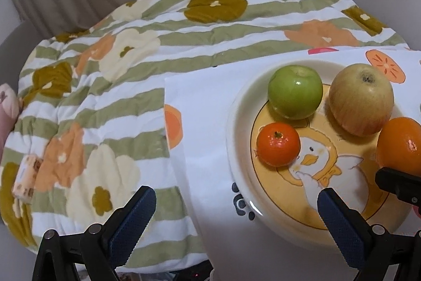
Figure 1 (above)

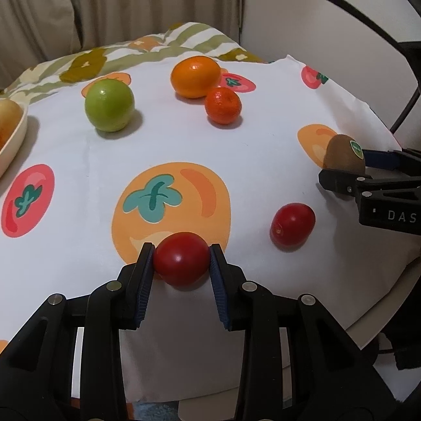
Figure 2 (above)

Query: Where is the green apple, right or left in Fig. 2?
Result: left
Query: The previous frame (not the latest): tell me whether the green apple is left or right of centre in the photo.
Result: right
